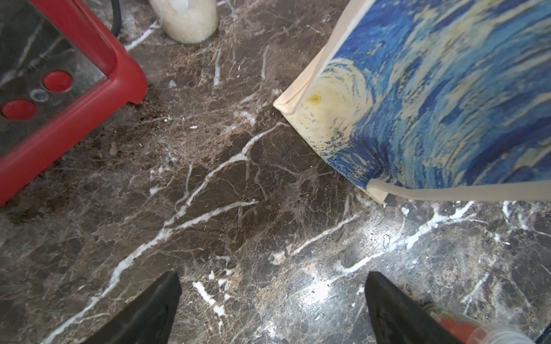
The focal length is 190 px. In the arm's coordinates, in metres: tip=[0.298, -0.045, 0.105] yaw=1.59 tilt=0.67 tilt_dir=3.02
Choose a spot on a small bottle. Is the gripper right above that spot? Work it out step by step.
Small bottle: pixel (188, 18)
Where the gripper would land: (262, 245)
Gap right in the image ≈ -0.075 m
Gap up in the image ≈ 0.203 m
Image right, in the arm's axes = (cos(yaw), sin(yaw)) = (cos(1.59), sin(1.59)) = (-0.019, 1.000)
Image up, in the arm's axes = (-sin(yaw), cos(yaw)) = (-1.000, -0.019)
Move = gap right × image right + gap up × image up = -0.075 × (-0.019, 1.000) + 0.203 × (-1.000, -0.019) = (-0.202, -0.079) m
Goal = tip + move = (0.298, -0.045) + (-0.202, -0.079) = (0.096, -0.124) m
Length of the move = √((-0.202)² + (-0.079)²) = 0.217 m
Lined up (within 0.02 m)? 0.217 ≥ 0.02, so no
